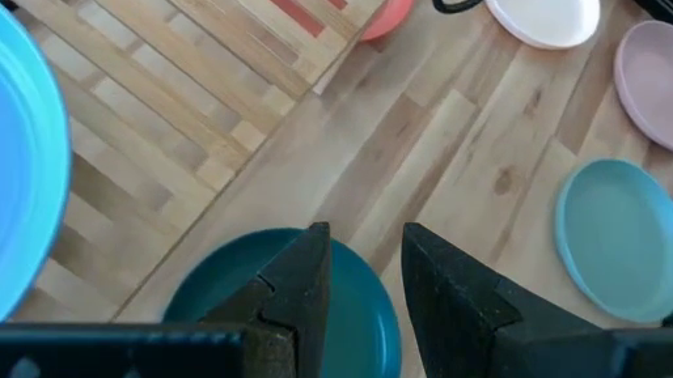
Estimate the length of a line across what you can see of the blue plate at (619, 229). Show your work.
Physical size ~ 18.8 cm
Opposite edges: (585, 167), (661, 319)
Size in pixels = sqrt((661 - 585)**2 + (319 - 167)**2) = 170 px
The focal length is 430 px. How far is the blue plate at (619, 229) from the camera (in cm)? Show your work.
Depth = focal length * physical size / size in pixels = 430 * 18.8 / 170 = 47.6 cm
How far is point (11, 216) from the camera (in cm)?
17.6
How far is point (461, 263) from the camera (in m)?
0.08
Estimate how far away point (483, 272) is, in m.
0.08
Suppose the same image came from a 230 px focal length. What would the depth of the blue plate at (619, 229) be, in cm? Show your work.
Depth = focal length * physical size / size in pixels = 230 * 18.8 / 170 = 25.4 cm
